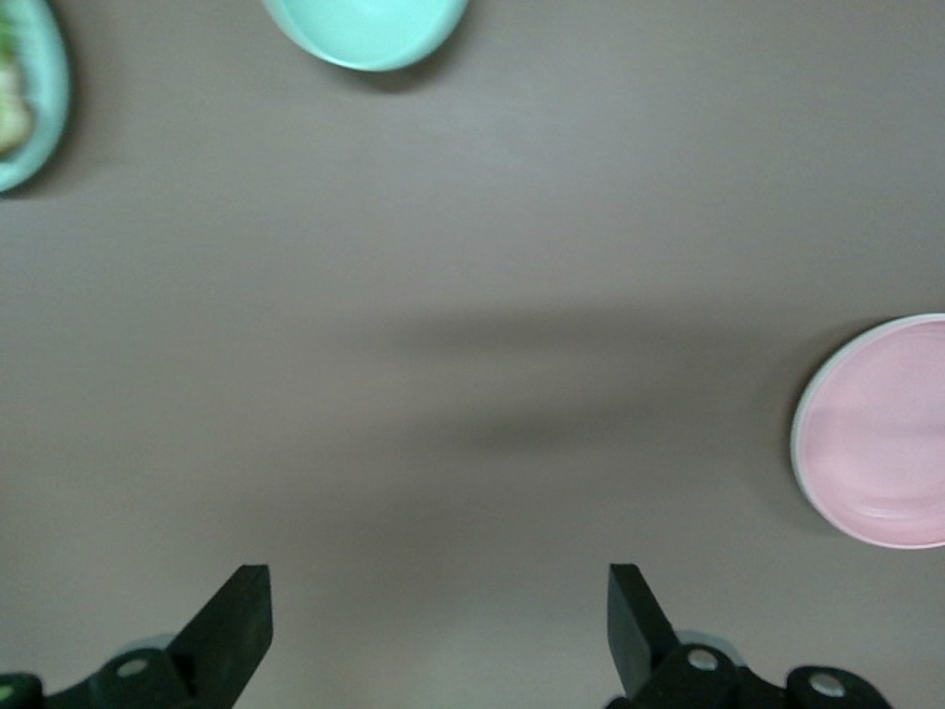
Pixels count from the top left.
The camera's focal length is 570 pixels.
How far do I shift left or right to line up with the blue plate seen at <369, 36>?
A: left by 6.7 centimeters
B: right by 6.7 centimeters
A
What vertical correction in the tool frame aligns the tool tip with the blue plate seen at <369, 36>?
A: up by 27.2 centimeters
B: down by 27.2 centimeters
A
At what distance from the camera does the blue plate seen at <369, 36> appear?
A: 8.8 centimeters
B: 18.9 centimeters
C: 87.8 centimeters
D: 40.7 centimeters
D
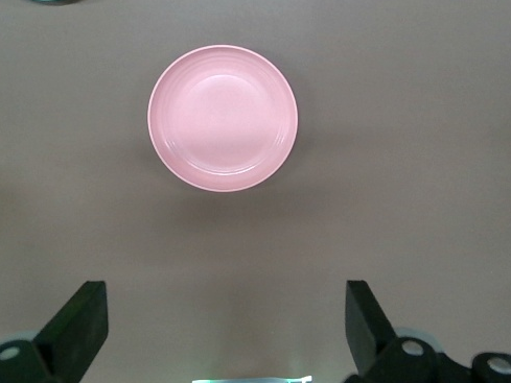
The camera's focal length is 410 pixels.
How far do I shift left or right to line up with the pink plate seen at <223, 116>?
A: right by 3.1 centimeters
B: left by 3.1 centimeters
B
What vertical correction in the tool frame aligns the tool tip with the pink plate?
A: up by 5.6 centimeters
B: down by 5.6 centimeters
A
At what distance from the camera does the pink plate appear?
A: 7.8 centimeters
B: 55.5 centimeters
C: 15.0 centimeters
D: 28.9 centimeters
B
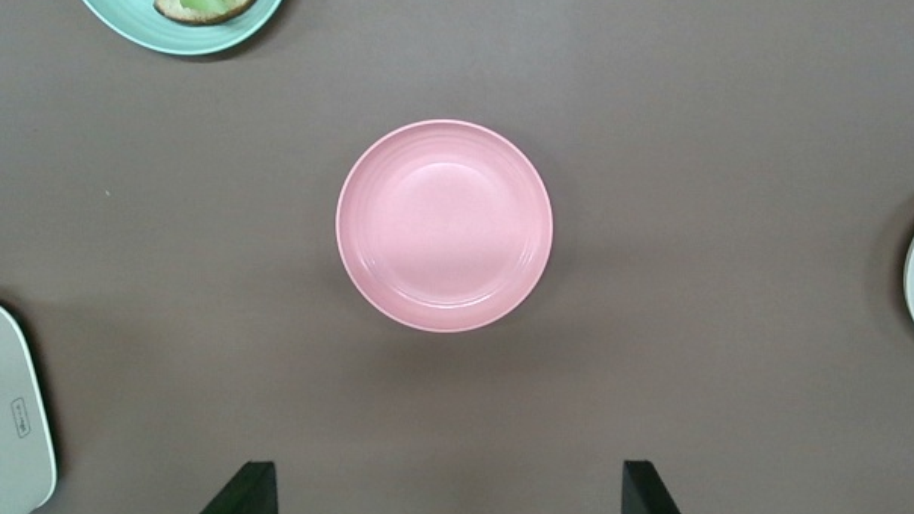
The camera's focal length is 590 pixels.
How far do I shift left or right to line up with the pink plate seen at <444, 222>?
A: right by 3.1 centimeters
B: left by 3.1 centimeters
B
What vertical correction in the tool frame aligns the tool tip with the pink plate?
A: down by 5.6 centimeters
B: up by 5.6 centimeters
B
At what distance from the camera does the pink plate appear?
A: 55.5 centimeters
B: 112.0 centimeters
A
